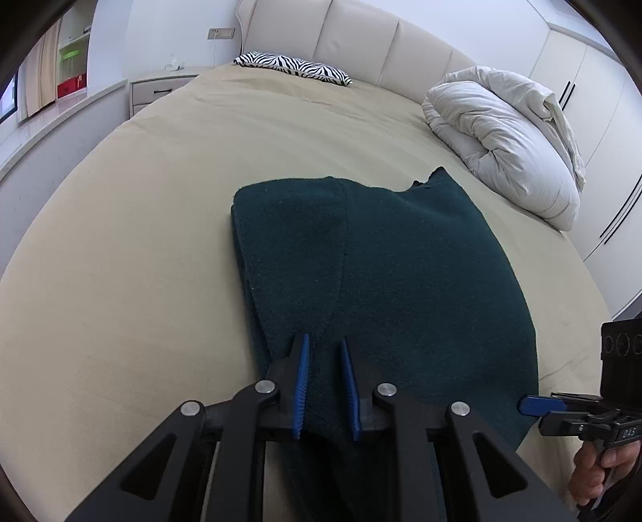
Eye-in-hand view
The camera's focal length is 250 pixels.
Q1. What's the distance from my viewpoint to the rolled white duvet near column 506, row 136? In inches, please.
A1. 16.0 in

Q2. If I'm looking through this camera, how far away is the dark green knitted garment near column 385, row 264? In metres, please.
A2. 0.147 m

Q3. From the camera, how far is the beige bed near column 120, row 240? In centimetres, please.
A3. 13.4 cm

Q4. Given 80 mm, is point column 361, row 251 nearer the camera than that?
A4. Nope

